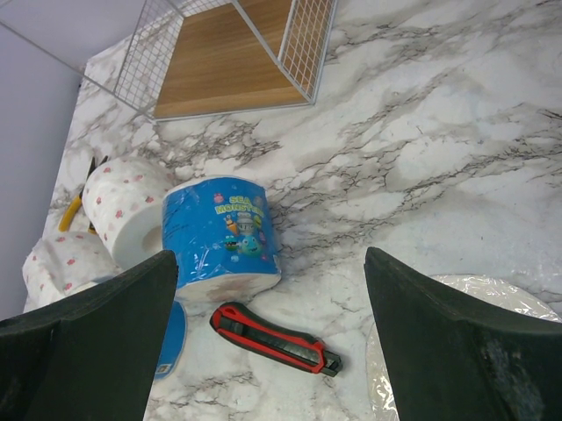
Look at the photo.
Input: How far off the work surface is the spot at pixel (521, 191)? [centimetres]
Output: 0.0 centimeters
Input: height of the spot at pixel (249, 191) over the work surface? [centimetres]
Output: 6.7 centimeters
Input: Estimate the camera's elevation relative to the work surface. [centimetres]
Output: 32.6 centimeters
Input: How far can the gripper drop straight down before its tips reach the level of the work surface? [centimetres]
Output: 20.1 centimeters
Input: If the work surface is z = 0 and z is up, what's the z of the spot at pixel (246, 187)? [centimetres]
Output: 6.9 centimeters
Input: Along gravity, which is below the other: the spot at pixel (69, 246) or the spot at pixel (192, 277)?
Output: the spot at pixel (69, 246)
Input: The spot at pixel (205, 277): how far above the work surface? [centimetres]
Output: 10.3 centimeters
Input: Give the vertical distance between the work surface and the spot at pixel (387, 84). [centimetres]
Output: 0.0 centimeters
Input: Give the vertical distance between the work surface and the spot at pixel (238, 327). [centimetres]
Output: 1.9 centimeters
